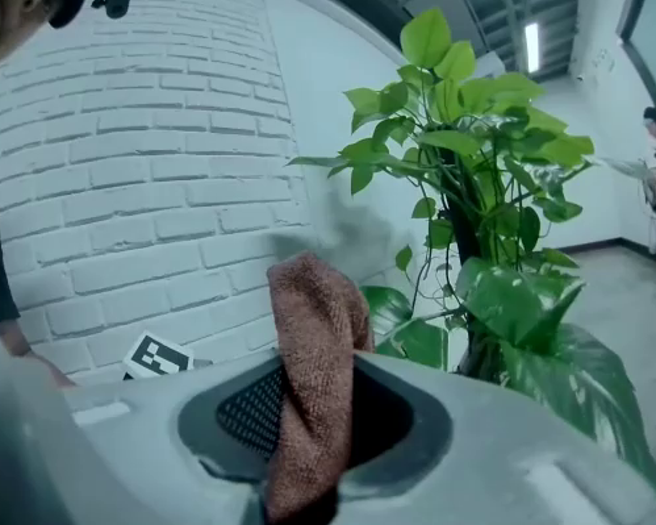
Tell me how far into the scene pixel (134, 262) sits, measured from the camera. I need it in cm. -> 26.8 cm
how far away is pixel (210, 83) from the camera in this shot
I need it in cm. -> 35.3 cm
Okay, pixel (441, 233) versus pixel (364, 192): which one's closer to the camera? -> pixel (441, 233)
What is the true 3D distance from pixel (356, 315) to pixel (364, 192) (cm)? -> 64.0 cm
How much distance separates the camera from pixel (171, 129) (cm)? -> 30.5 cm
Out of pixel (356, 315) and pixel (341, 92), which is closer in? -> pixel (356, 315)
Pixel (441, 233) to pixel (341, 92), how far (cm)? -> 70.4 cm
